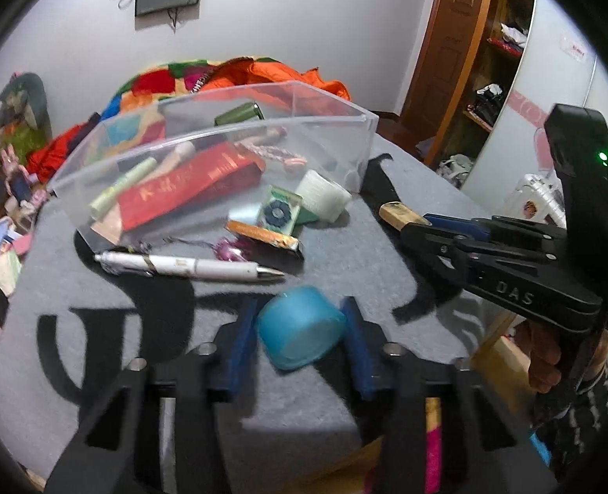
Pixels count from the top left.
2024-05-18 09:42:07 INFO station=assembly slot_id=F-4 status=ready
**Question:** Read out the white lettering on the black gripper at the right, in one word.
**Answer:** DAS

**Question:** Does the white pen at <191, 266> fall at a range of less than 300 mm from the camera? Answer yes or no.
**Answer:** Yes

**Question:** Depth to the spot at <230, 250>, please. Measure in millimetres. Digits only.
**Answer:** 152

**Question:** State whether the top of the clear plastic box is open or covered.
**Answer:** open

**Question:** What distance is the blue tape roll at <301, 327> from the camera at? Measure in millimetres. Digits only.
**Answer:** 93

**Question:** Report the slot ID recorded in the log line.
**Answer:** F-4

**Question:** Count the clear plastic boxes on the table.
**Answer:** one

